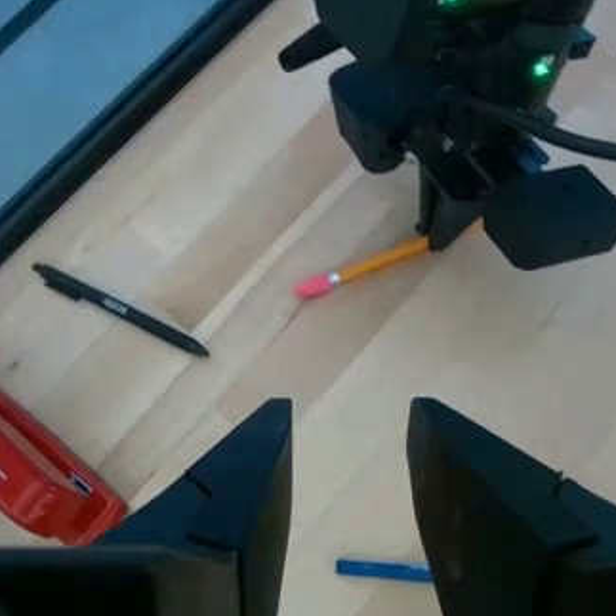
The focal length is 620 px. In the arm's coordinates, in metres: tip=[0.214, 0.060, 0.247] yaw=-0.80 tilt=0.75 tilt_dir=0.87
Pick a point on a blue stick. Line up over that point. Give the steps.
Blue stick: pixel (384, 571)
Where the gripper would land: (354, 540)
Gap right in the image ≈ 0.016 m
Gap up in the image ≈ -0.017 m
Image right, in the arm's axes = (cos(yaw), sin(yaw)) = (cos(-0.80), sin(-0.80)) = (0.697, -0.717)
Image up, in the arm's axes = (-sin(yaw), cos(yaw)) = (0.717, 0.697)
Move = gap right × image right + gap up × image up = 0.016 × (0.697, -0.717) + (-0.017) × (0.717, 0.697) = (-0.001, -0.023) m
Target = tip + move = (0.214, 0.060) + (-0.001, -0.023) = (0.213, 0.037) m
Length of the move = √((-0.001)² + (-0.023)²) = 0.023 m
Already lined up (within 0.02 m)? 0.023 ≥ 0.02, so no
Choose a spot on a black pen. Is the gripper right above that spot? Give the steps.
Black pen: pixel (121, 311)
Where the gripper would land: (354, 540)
Gap right in the image ≈ -0.151 m
Gap up in the image ≈ 0.146 m
Image right, in the arm's axes = (cos(yaw), sin(yaw)) = (cos(-0.80), sin(-0.80)) = (0.697, -0.717)
Image up, in the arm's axes = (-sin(yaw), cos(yaw)) = (0.717, 0.697)
Move = gap right × image right + gap up × image up = -0.151 × (0.697, -0.717) + 0.146 × (0.717, 0.697) = (-0.001, 0.210) m
Target = tip + move = (0.214, 0.060) + (-0.001, 0.210) = (0.213, 0.270) m
Length of the move = √((-0.001)² + 0.210²) = 0.210 m
Lined up (within 0.02 m)? 0.210 ≥ 0.02, so no
